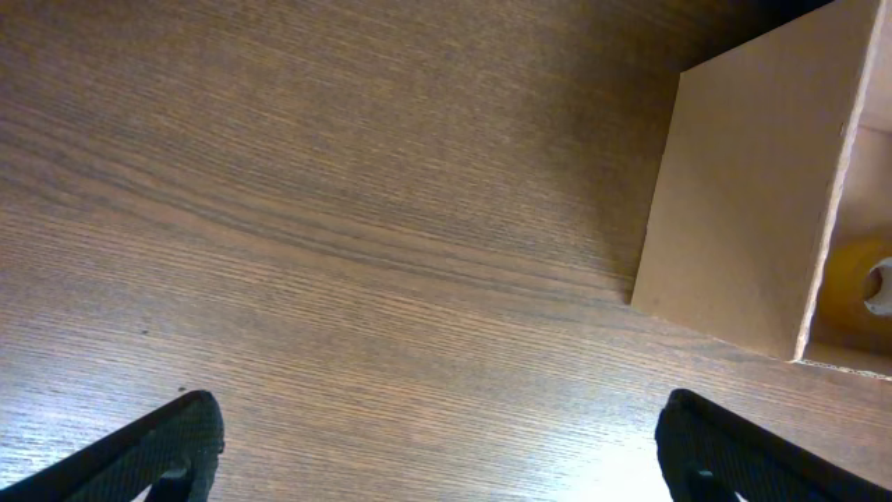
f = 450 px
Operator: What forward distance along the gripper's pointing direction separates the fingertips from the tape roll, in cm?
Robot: 15.9 cm
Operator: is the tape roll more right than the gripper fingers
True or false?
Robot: True
